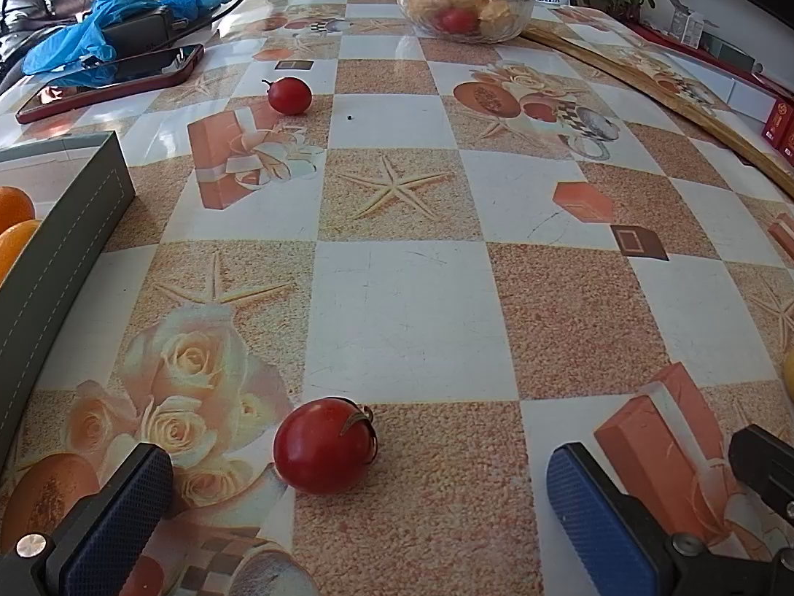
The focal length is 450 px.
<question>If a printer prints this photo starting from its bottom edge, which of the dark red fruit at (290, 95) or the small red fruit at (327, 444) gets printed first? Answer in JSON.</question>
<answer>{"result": "the small red fruit"}</answer>
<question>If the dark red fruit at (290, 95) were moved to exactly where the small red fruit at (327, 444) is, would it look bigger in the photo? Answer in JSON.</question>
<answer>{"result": "yes"}</answer>
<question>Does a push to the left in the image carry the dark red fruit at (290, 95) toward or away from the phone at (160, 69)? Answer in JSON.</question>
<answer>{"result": "toward"}</answer>
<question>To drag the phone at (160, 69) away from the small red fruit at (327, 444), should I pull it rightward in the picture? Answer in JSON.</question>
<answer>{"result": "no"}</answer>
